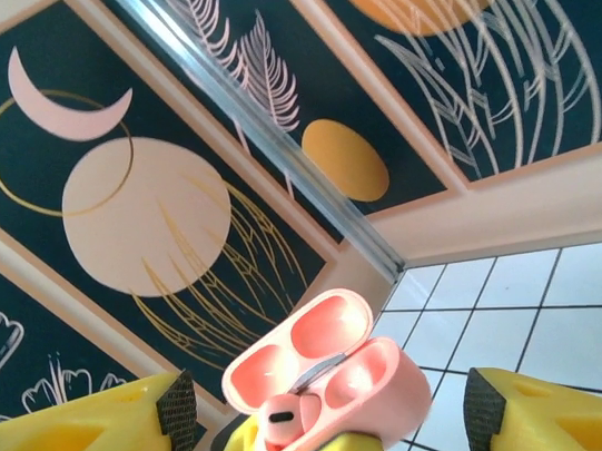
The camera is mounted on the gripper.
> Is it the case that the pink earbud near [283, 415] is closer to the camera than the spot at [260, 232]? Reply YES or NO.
YES
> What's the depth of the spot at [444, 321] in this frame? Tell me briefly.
63.0 centimeters or so.
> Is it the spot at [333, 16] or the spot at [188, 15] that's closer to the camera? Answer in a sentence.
The nearer one is the spot at [333, 16].
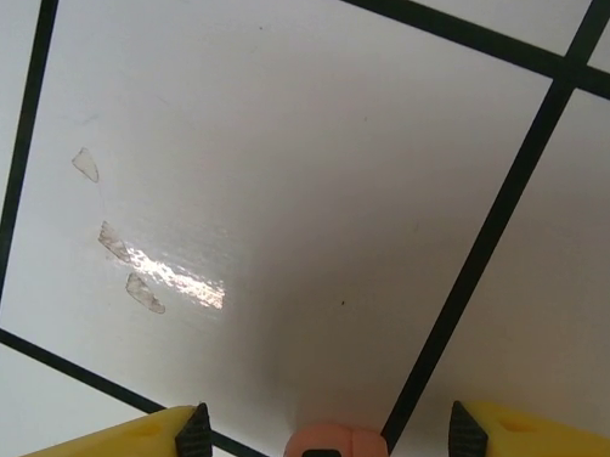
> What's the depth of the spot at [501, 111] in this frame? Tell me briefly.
8.5 centimeters or so.
